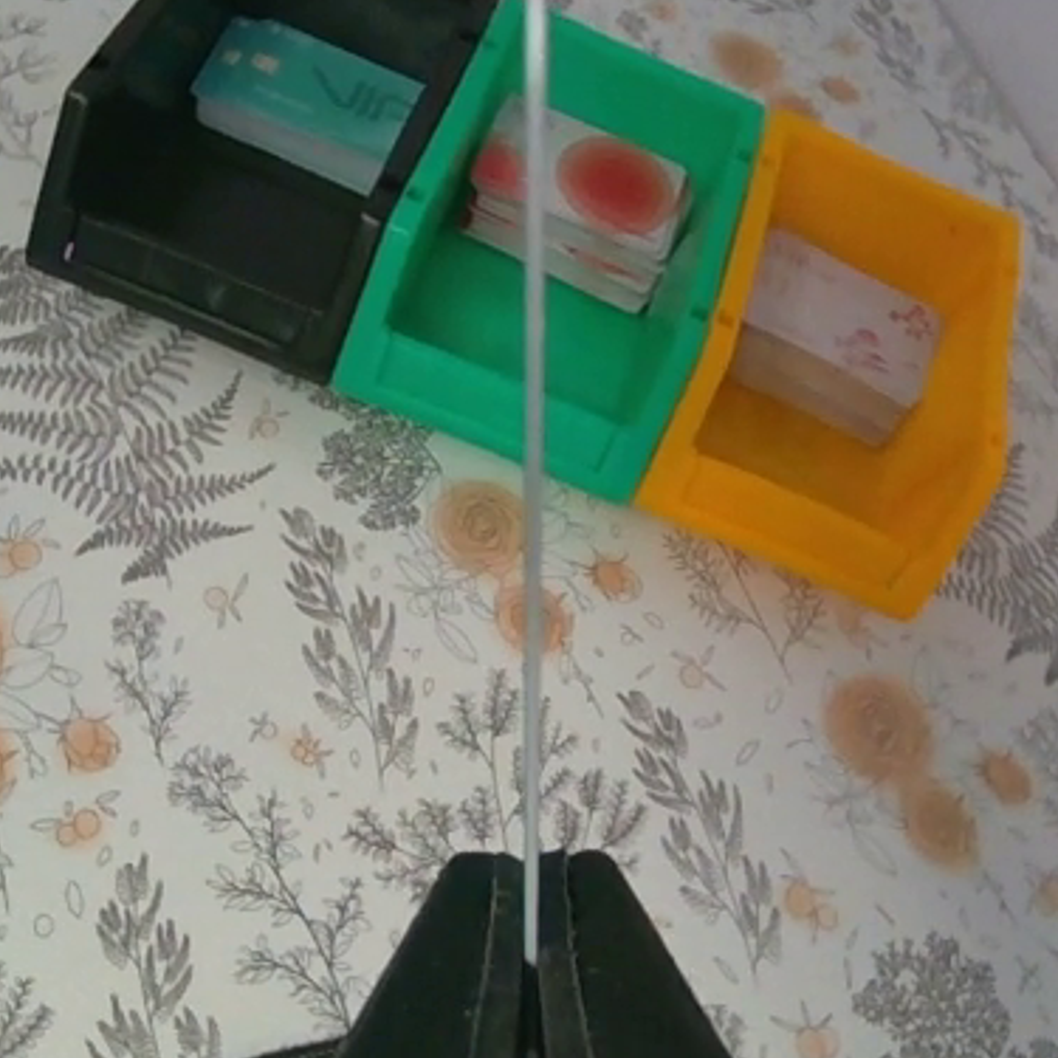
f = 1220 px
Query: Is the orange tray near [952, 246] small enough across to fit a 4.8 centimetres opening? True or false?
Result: False.
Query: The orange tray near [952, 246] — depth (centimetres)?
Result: 52.1 centimetres.
